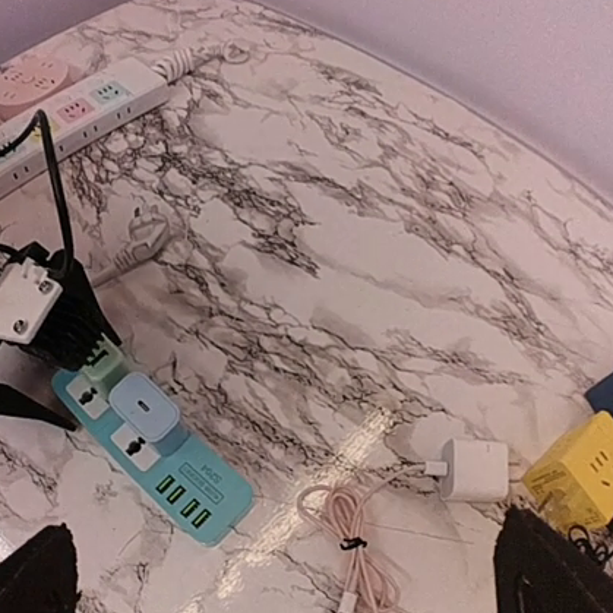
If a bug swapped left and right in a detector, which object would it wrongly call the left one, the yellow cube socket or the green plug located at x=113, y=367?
the yellow cube socket

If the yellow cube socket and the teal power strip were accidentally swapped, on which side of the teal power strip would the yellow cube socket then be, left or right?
left

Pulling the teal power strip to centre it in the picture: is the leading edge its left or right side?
right

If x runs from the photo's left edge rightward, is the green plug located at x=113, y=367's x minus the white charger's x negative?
yes

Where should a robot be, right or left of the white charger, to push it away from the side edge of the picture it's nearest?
right

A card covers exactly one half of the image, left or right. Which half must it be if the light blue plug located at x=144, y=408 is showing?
right

